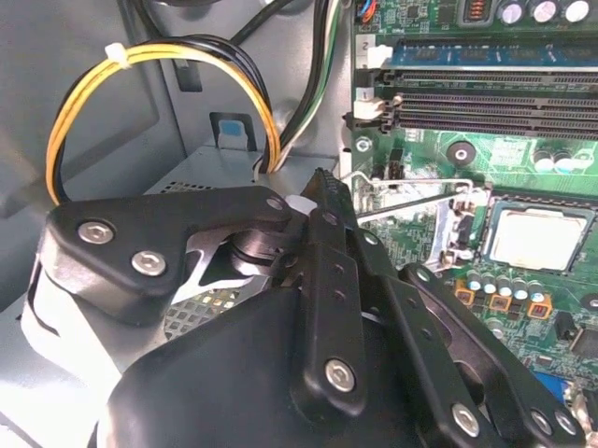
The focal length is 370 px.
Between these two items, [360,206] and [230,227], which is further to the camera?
[360,206]

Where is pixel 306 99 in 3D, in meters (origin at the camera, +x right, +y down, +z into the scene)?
(0.004, -0.055, 0.167)

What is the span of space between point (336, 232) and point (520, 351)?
178 millimetres

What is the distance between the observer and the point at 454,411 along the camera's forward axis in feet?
0.222

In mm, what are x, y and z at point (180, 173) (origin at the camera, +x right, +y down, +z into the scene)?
(-65, -26, 204)

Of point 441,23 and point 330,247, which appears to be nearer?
point 330,247

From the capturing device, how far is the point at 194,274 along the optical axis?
0.098m

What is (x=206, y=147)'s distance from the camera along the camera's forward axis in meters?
0.225

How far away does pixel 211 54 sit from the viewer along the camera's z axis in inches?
4.89

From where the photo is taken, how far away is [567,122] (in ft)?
0.449

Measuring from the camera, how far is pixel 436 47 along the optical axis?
135 millimetres

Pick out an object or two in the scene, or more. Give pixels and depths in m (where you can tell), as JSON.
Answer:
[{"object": "green board", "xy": [420, 27], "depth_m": 0.141}, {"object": "thin wire lever", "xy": [421, 181]}]

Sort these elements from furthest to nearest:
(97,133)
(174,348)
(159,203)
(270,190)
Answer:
(97,133)
(270,190)
(159,203)
(174,348)

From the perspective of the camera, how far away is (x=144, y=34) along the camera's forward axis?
0.189 metres

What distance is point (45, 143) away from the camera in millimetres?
149

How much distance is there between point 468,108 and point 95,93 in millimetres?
160

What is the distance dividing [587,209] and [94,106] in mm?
220

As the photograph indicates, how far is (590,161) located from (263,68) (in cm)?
15.0
